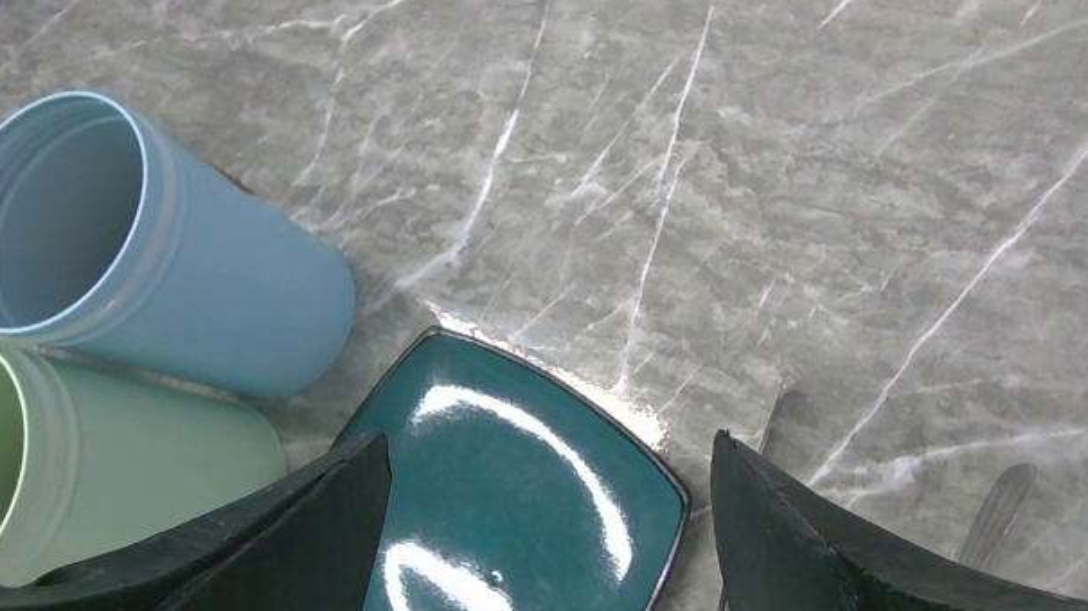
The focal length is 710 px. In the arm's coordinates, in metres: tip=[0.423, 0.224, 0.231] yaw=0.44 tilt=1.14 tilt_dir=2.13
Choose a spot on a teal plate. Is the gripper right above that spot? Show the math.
Teal plate: pixel (535, 520)
Where the gripper would land: (665, 501)
Offset right in the image ≈ -0.066 m
Offset up in the image ≈ -0.008 m
Image right, in the arm's axes = (cos(yaw), sin(yaw)) = (cos(0.44), sin(0.44)) = (0.905, 0.426)
Image up, in the arm's axes = (-sin(yaw), cos(yaw)) = (-0.426, 0.905)
Move = offset right × image right + offset up × image up = -0.066 × (0.905, 0.426) + (-0.008) × (-0.426, 0.905) = (-0.056, -0.035) m
New position = tip + move = (0.423, 0.224) + (-0.056, -0.035) = (0.367, 0.189) m
Length of the move = √((-0.056)² + (-0.035)²) = 0.066 m
Lined up (within 0.02 m)? 0.066 ≥ 0.02, so no
